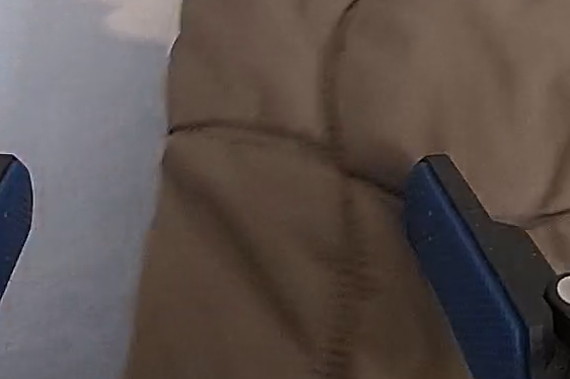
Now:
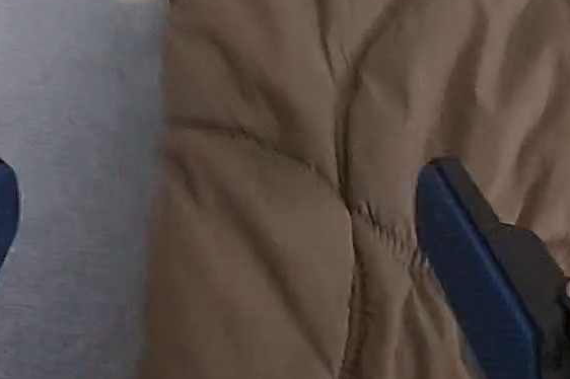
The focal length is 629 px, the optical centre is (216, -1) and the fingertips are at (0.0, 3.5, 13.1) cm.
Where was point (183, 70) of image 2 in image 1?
[176, 86]
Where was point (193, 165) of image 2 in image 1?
[173, 160]
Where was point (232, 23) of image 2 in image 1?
[207, 24]
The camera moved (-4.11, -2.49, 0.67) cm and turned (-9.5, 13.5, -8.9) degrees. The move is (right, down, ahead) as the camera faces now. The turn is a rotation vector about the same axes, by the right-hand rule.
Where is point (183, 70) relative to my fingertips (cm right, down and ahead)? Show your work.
Match in image 1: (176, 86)
Lens distortion: small
Without the rotation = (176, 86) rotated by (9.5, -13.5, 8.9) degrees = (18, -37)
Parallax in x = 18 - 183 = -165 px
Pixels from centre = 18 - 216 = -198 px
Depth = (focal length × move right - pixels from centre × move ahead) / parallax = (629 × (-4.11) - (-198) × 0.67) / (-165) = (-2585.19 - (-132.66)) / (-165) = -2452.53 / (-165) = 14.9 cm
Right of the camera = (x - centre x) × depth / focal length = (183 - 216) × 14.9 / 629 = -0.8 cm
Down from the camera = (y - centre y) × depth / focal length = (70 - (-1)) × 14.9 / 629 = 1.7 cm
From the fingertips = (right, down, depth) - fingertips = (-0.8, 1.7, 14.9) - (0.0, 3.5, 13.1) = (-0.8, -1.8, 1.8) cm
Between the fingers? no
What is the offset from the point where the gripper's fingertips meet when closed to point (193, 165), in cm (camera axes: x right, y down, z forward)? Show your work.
Match in image 1: (173, 160)
Lens distortion: small
Without the rotation = (173, 160) rotated by (9.5, -13.5, 8.9) degrees = (5, 37)
Parallax in x = 5 - 193 = -188 px
Pixels from centre = 5 - 216 = -211 px
Depth = (focal length × move right - pixels from centre × move ahead) / parallax = (629 × (-4.11) - (-211) × 0.67) / (-188) = (-2585.19 - (-141.37)) / (-188) = -2443.82 / (-188) = 13.0 cm
Right of the camera = (x - centre x) × depth / focal length = (193 - 216) × 13.0 / 629 = -0.5 cm
Down from the camera = (y - centre y) × depth / focal length = (165 - (-1)) × 13.0 / 629 = 3.4 cm
From the fingertips = (right, down, depth) - fingertips = (-0.5, 3.4, 13.0) - (0.0, 3.5, 13.1) = (-0.5, -0.1, -0.1) cm
Between the fingers? yes
